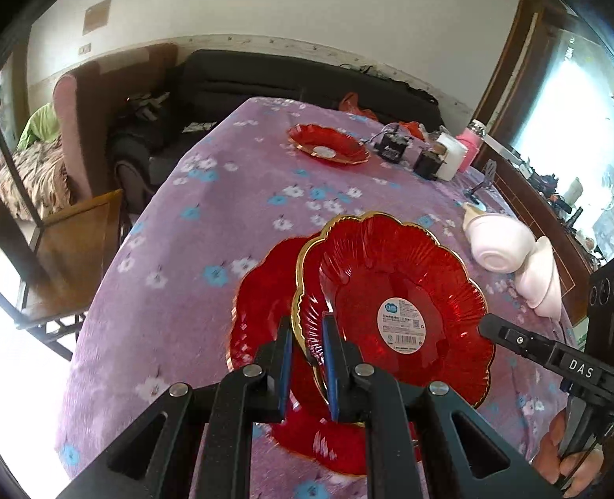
### Next: the white cup at [452, 156] or the spot at [105, 286], which is closer to the camera?
The spot at [105, 286].

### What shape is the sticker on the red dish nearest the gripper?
The sticker is round.

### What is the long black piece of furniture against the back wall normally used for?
It is normally used for sitting or lounging on.

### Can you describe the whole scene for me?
A table with a purple floral cloth stands in a living room, holding shiny red dishes along with jars, bottles and white crockery. Black gripper parts reach in from the bottom and right, and a person's fingers show at the lower right. Behind the table there is a dark sofa against a pale wall.

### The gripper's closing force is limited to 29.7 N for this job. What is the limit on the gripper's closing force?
The closing force is limited to 29.7 N.

